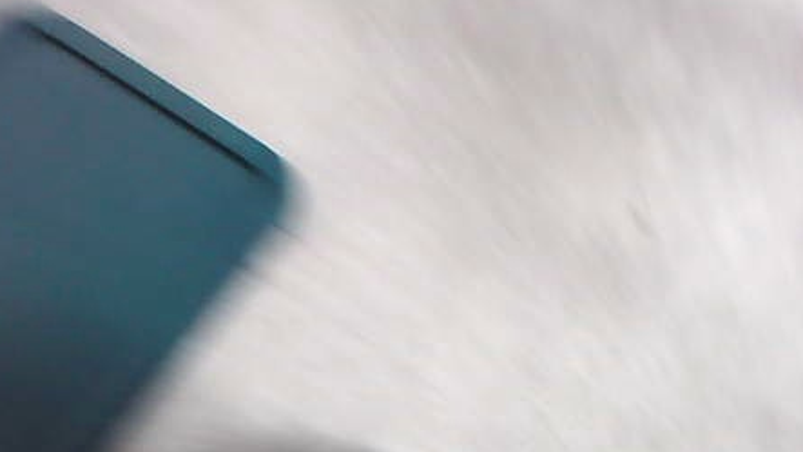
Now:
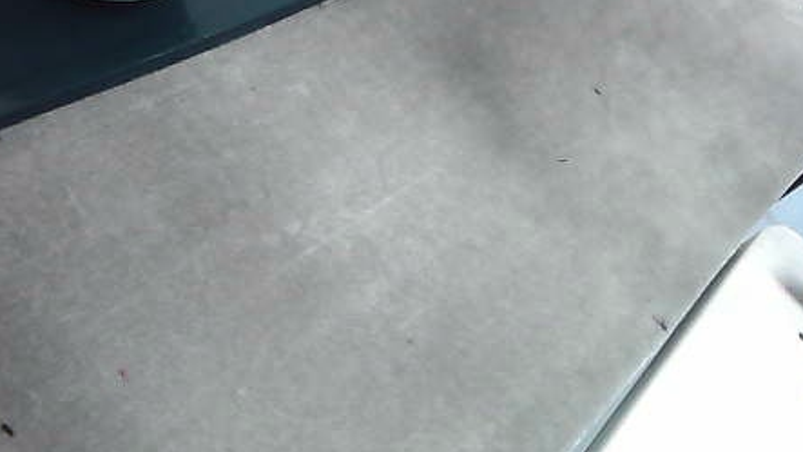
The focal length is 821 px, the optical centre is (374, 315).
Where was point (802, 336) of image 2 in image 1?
out of view
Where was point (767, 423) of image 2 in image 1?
out of view
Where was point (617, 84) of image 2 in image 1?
[662, 197]
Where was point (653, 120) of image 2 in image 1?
[723, 231]
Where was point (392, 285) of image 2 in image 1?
out of view
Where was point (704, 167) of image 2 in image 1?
out of view
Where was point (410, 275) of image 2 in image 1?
out of view
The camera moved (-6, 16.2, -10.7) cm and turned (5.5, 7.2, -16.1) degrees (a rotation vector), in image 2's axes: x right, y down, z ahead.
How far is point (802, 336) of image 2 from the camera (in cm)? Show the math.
Match in image 1: out of view, so can't triangulate
Depth by eye ≈ 48.1 cm
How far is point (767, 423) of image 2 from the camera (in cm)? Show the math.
Match in image 1: out of view, so can't triangulate
Depth by eye ≈ 43.8 cm
